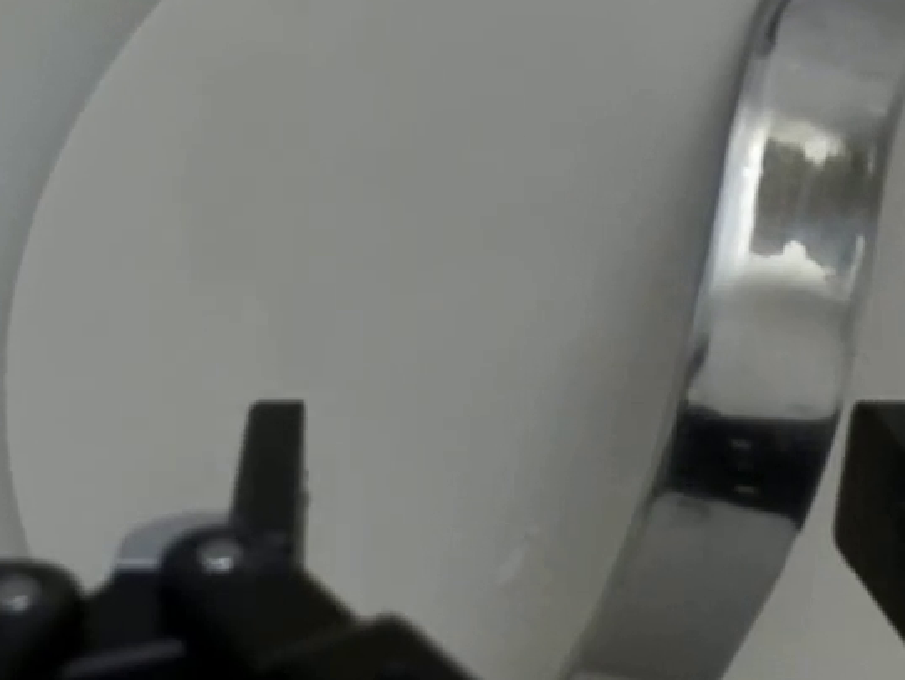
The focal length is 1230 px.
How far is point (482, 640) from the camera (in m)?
0.210
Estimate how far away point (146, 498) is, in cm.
20.6
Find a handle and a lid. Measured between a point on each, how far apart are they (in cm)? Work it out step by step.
Handle: at (785, 309), depth ≈ 17.2 cm
Lid: at (403, 139), depth ≈ 17.9 cm
Difference across the image ≈ 5.8 cm
Depth difference = 17.9 − 17.2 = 0.7 cm
Straight-line distance = √(difference across the image² + depth difference²) = √(5.8² + 0.7²) = 5.8 cm
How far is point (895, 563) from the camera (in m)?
0.147
